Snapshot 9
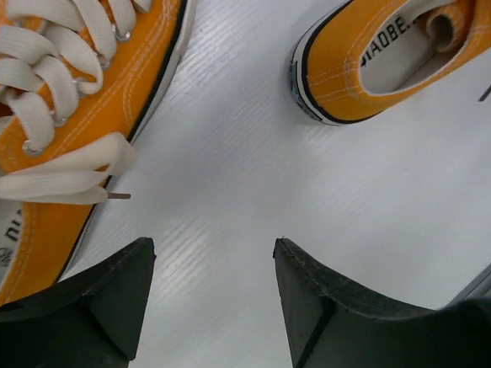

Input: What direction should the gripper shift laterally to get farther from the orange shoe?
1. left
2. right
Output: 2
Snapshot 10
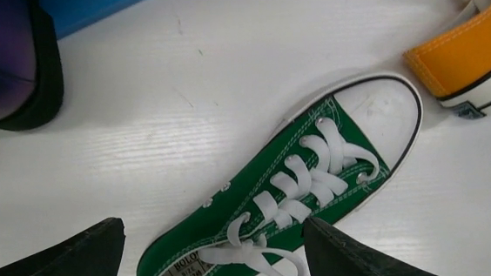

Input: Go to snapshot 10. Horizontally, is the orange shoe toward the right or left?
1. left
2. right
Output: 2
